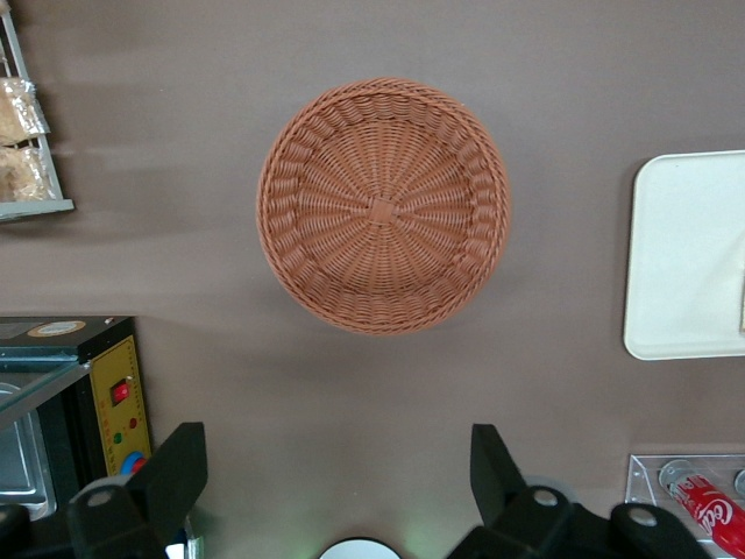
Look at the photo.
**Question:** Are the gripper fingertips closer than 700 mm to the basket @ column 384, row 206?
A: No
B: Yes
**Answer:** B

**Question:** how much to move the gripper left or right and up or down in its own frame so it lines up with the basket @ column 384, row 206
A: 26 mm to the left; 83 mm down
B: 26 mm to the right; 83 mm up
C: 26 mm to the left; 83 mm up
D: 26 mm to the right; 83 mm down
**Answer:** B

